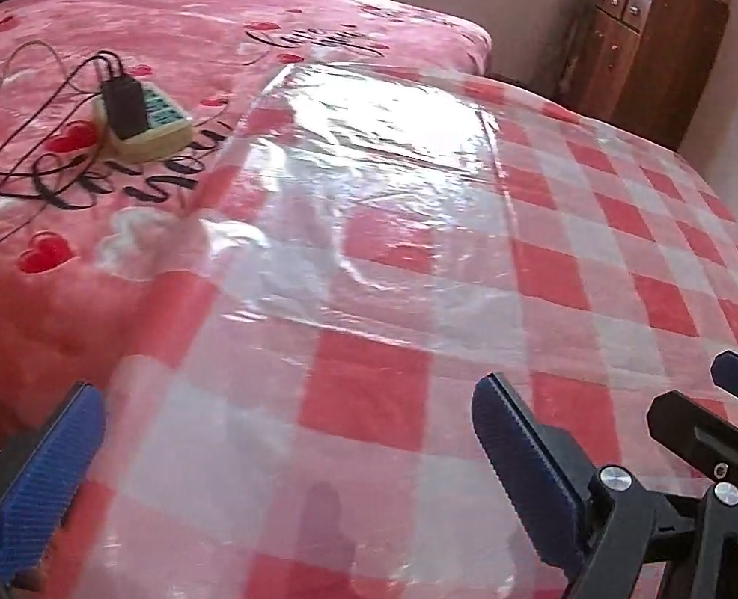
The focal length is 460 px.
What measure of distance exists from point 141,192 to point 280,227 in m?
0.241

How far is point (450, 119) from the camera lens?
1.437ft

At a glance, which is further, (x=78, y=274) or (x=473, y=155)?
(x=473, y=155)

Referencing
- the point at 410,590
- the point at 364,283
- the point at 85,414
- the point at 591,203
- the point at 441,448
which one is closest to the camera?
the point at 85,414

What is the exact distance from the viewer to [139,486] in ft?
0.450

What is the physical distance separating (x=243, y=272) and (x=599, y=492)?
0.652 feet

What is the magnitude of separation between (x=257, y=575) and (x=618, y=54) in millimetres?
1875

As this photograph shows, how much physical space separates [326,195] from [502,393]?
22.2cm

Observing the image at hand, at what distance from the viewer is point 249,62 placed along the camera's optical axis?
2.328 ft

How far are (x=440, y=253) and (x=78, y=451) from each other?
0.233 metres

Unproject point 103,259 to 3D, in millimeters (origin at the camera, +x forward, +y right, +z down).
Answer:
(332, -217, -30)

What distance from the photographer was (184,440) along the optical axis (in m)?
0.159

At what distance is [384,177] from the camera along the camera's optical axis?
1.084 feet

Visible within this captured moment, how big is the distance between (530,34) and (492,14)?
240mm

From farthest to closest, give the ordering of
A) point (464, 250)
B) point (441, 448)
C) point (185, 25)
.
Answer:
1. point (185, 25)
2. point (464, 250)
3. point (441, 448)

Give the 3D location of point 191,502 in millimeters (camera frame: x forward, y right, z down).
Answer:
(146, -61, 75)

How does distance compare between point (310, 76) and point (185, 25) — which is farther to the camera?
point (185, 25)

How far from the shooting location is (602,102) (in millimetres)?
1510

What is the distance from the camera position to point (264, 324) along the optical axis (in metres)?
0.215

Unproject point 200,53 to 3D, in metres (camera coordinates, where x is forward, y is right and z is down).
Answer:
(0.725, -0.303, -0.460)

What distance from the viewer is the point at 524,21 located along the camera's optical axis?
213.7 cm

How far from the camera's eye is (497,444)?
0.106 m
